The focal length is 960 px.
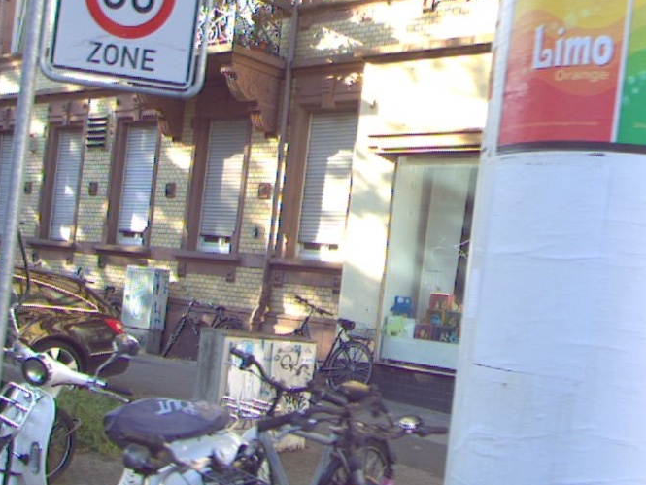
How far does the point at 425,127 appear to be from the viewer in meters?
12.6

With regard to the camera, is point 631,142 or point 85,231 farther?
point 85,231

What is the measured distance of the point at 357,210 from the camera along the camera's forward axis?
43.3 feet

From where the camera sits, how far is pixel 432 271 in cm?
1290

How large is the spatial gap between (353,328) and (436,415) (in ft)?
5.37

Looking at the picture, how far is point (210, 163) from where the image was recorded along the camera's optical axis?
16162 millimetres

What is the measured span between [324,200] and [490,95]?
987 cm

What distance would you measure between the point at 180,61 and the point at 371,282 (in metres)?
9.05

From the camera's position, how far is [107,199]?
17685mm

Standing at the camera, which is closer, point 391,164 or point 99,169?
point 391,164

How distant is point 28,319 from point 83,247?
8203 millimetres

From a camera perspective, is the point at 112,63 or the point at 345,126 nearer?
the point at 112,63

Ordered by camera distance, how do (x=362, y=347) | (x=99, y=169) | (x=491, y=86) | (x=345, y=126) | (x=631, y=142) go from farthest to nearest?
(x=99, y=169), (x=345, y=126), (x=362, y=347), (x=491, y=86), (x=631, y=142)

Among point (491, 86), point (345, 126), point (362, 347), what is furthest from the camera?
point (345, 126)

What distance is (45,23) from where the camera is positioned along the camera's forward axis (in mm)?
3940

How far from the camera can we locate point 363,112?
13316 mm

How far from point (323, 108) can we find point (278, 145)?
0.95 metres

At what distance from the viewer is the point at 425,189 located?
1330 centimetres

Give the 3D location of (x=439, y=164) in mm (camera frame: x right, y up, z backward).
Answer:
(1543, 974, -12624)

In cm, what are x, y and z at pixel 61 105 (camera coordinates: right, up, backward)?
(-502, 251, -1908)

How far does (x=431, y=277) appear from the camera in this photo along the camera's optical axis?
42.3ft

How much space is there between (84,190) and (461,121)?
869 cm

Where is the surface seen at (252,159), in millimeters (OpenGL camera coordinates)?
(-1086, 1215, -15147)
